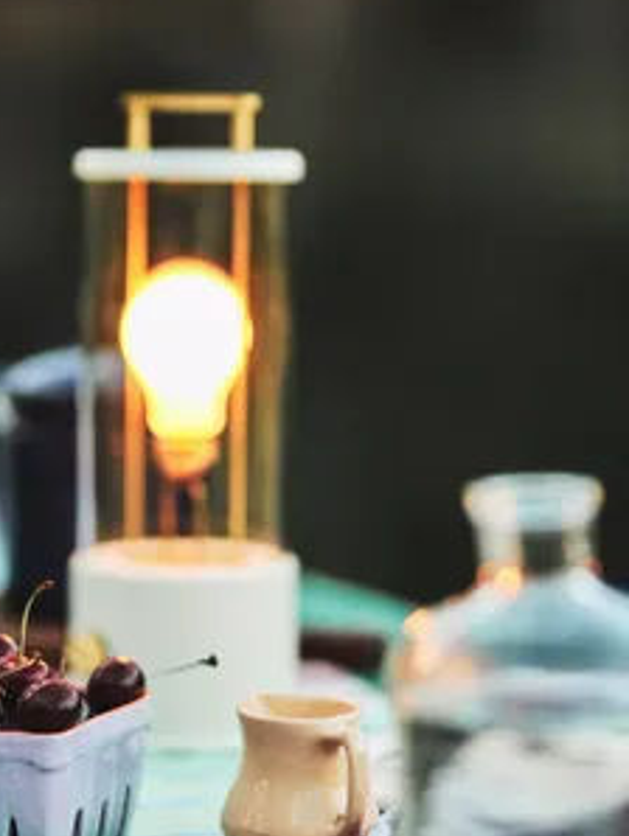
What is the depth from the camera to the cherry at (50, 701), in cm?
127.1
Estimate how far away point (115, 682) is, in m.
1.311
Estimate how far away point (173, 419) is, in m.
1.637
